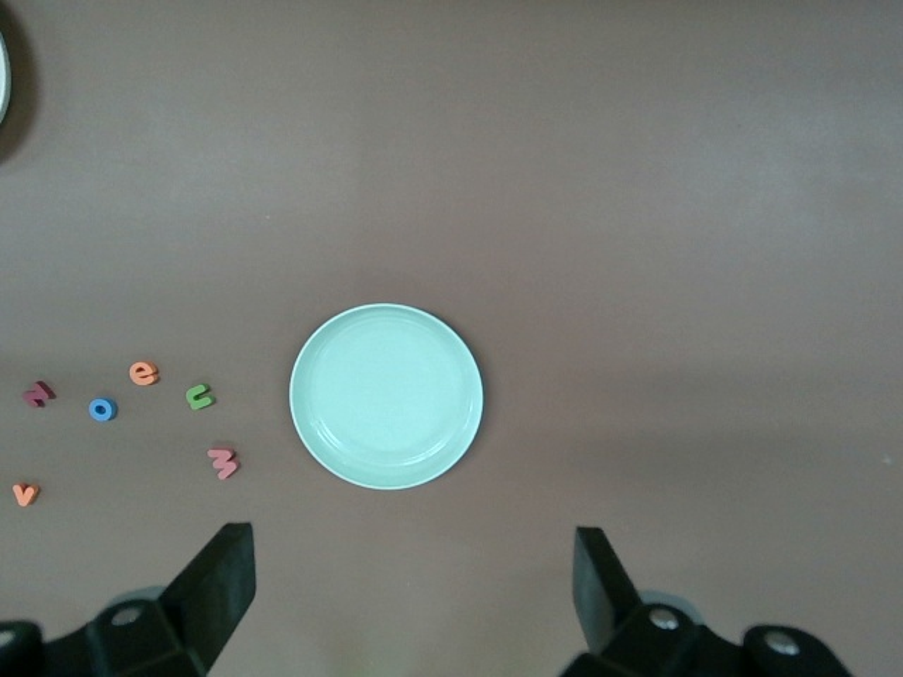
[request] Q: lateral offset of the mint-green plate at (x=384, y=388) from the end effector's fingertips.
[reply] Left: 0.060m
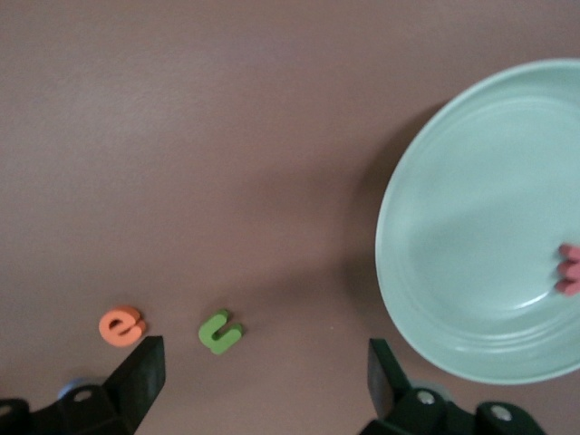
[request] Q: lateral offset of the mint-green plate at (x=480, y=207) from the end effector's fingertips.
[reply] Right: 0.132m
